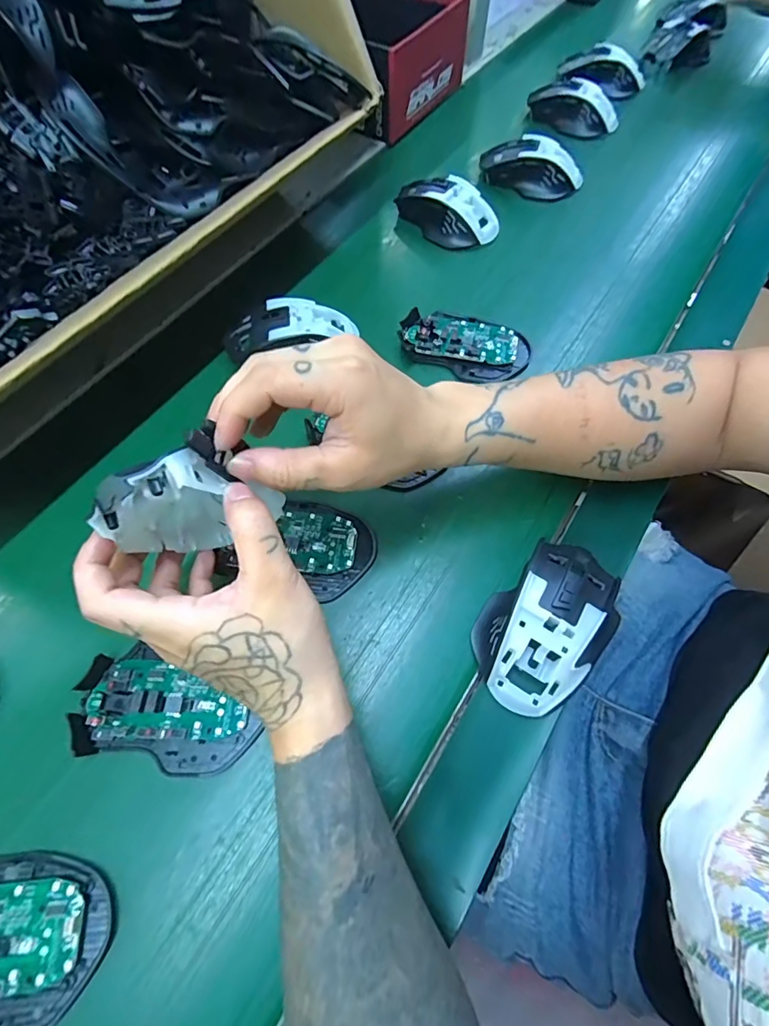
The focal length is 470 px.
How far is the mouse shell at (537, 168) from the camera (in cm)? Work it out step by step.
Opposite edges: (485, 152), (580, 188)
True size ≈ 11.5 cm
Apparent size = √((580 − 485)² + (188 − 152)²) = 102 px
Distance = focal length × true size ÷ apparent size = 470 × 11.5 ÷ 102 = 53.0 cm
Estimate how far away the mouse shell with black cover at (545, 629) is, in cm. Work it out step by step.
Opposite edges: (600, 565), (490, 694)
True size ≈ 11.1 cm
Apparent size = √((600 − 490)² + (694 − 565)²) = 170 px
Distance = focal length × true size ÷ apparent size = 470 × 11.1 ÷ 170 = 30.7 cm
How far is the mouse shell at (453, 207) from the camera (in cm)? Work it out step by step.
Opposite edges: (398, 216), (497, 216)
True size ≈ 10.4 cm
Apparent size = 497 − 398 = 99 px
Distance = focal length × true size ÷ apparent size = 470 × 10.4 ÷ 99 = 49.4 cm
